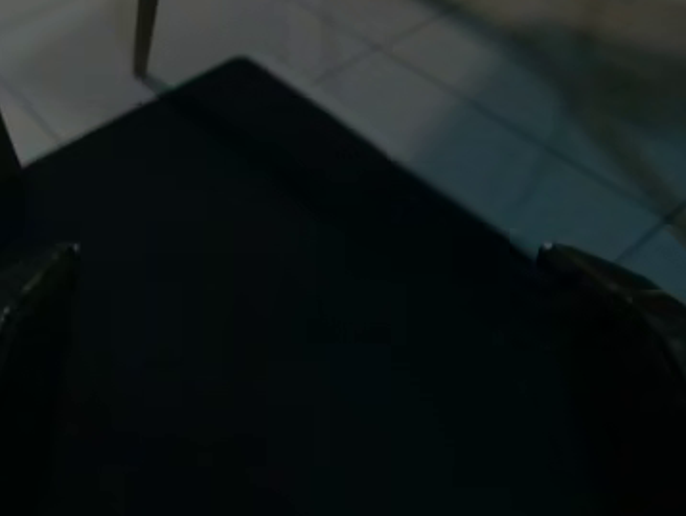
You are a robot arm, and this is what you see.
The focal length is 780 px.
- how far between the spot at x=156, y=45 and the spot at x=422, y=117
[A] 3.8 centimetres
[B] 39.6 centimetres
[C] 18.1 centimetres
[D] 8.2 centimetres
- [B]
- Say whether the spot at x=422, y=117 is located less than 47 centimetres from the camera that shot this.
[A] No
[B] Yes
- [A]
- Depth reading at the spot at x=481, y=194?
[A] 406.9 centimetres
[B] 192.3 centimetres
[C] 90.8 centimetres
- [C]
